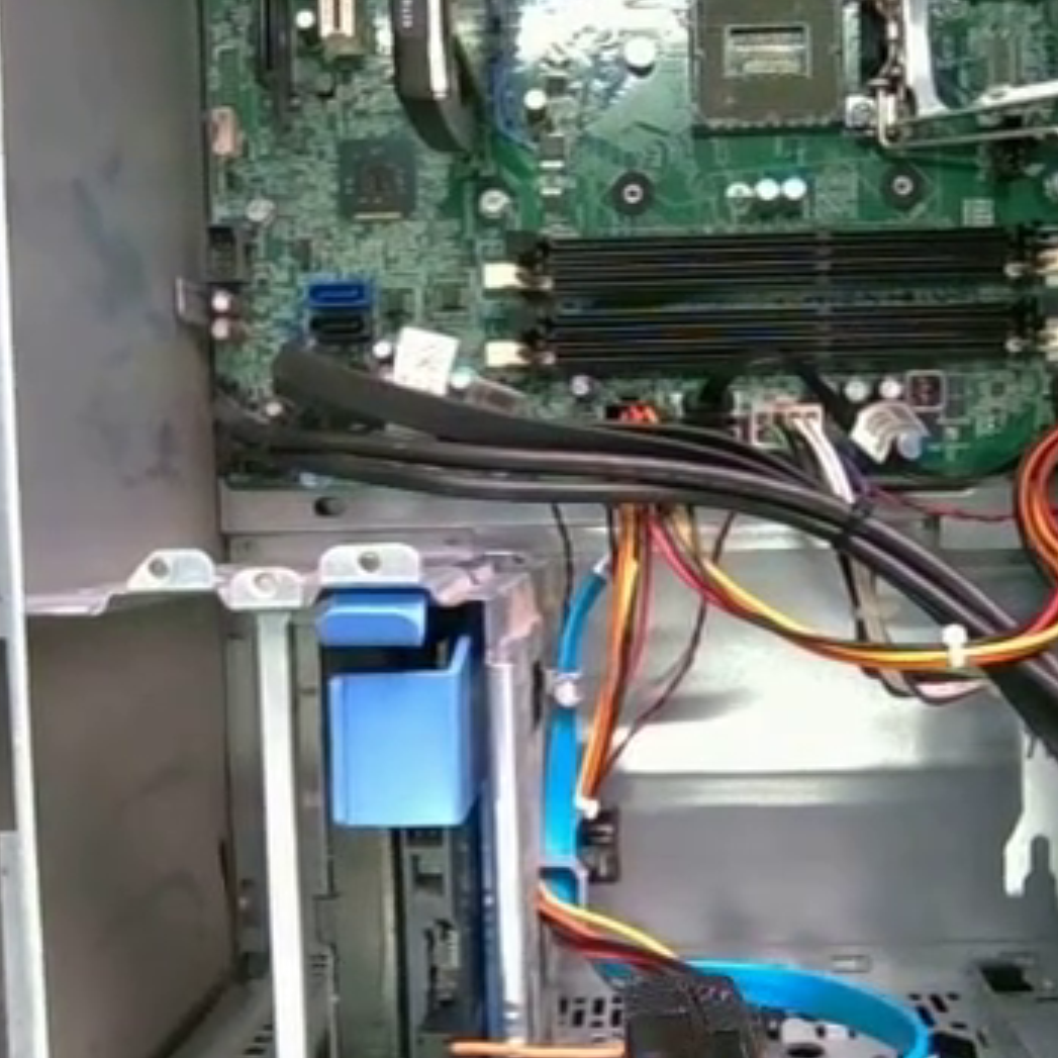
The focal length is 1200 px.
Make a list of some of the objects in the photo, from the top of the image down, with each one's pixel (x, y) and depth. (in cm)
- black RAM module: [895, 259]; 33.2 cm
- black RAM module: [829, 334]; 33.2 cm
- red and yellow wire: [629, 574]; 28.4 cm
- blue plastic latch: [401, 729]; 20.3 cm

